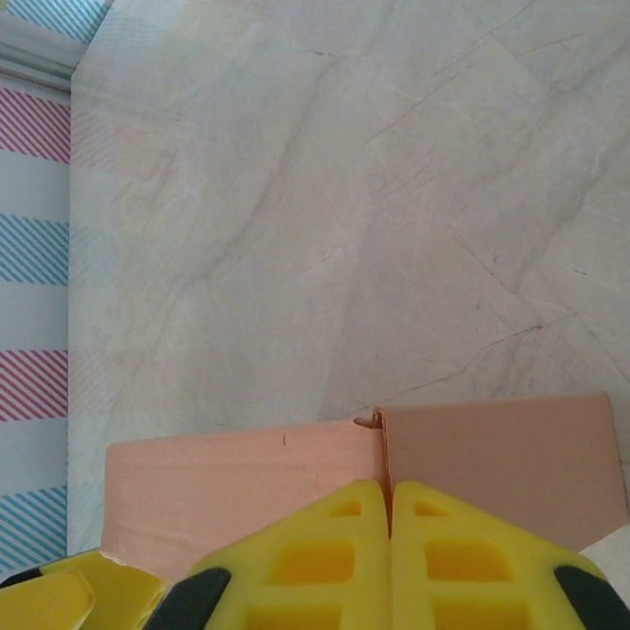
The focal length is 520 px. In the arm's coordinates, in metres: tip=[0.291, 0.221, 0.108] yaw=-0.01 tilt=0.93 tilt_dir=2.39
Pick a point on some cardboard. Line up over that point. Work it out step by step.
Cardboard: at (536, 462)
Where the gripper would land: (497, 482)
Gap right in the image ≈ 0.003 m
Gap up in the image ≈ 0.003 m
Image right, in the arm's axes = (cos(yaw), sin(yaw)) = (cos(-0.01), sin(-0.01)) = (1.000, -0.010)
Image up, in the arm's axes = (-sin(yaw), cos(yaw)) = (0.010, 1.000)
Move = gap right * image right + gap up * image up = 0.003 * (1.000, -0.010) + 0.003 * (0.010, 1.000) = (0.003, 0.003) m
New position = tip + move = (0.291, 0.221) + (0.003, 0.003) = (0.294, 0.224) m
Distance to move = sqrt(0.003^2 + 0.003^2) = 0.004 m
Already lined up (within 0.02 m)? 0.004 < 0.02, so yes
